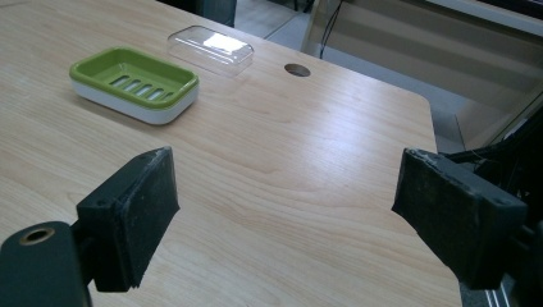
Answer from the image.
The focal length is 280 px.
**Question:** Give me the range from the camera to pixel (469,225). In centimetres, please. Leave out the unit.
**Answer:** 6.9

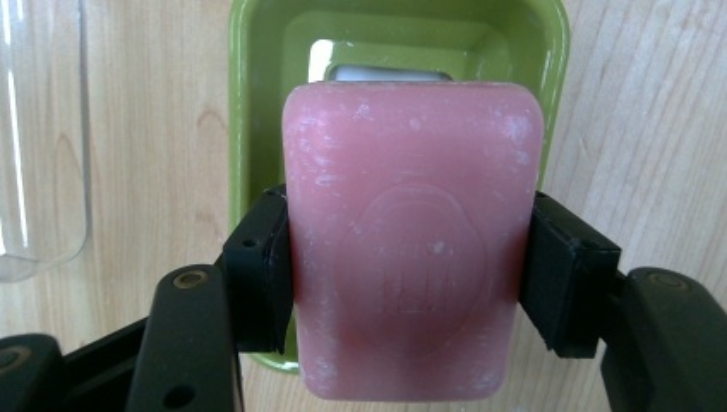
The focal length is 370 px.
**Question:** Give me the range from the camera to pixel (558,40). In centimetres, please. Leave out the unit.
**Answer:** 9.7

